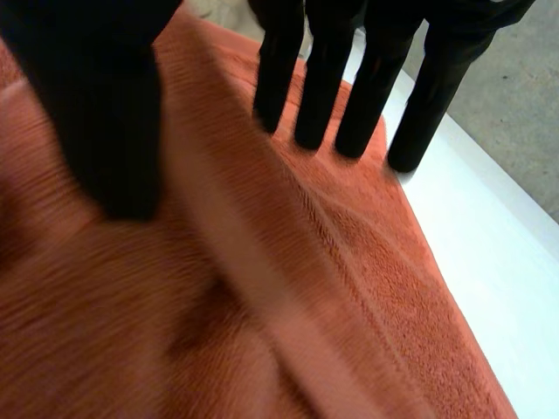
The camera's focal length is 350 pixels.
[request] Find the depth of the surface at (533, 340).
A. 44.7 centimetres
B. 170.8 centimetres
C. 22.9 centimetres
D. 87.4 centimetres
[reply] C.
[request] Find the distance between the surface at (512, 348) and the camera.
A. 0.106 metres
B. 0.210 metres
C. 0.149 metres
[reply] B.
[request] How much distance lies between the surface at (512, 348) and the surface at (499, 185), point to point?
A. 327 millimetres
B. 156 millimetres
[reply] A.
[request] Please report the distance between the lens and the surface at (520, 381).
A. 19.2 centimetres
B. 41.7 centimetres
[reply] A.
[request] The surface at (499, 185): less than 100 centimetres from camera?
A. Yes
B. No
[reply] A.
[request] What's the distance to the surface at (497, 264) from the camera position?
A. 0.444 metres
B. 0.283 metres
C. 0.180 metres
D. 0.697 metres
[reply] B.
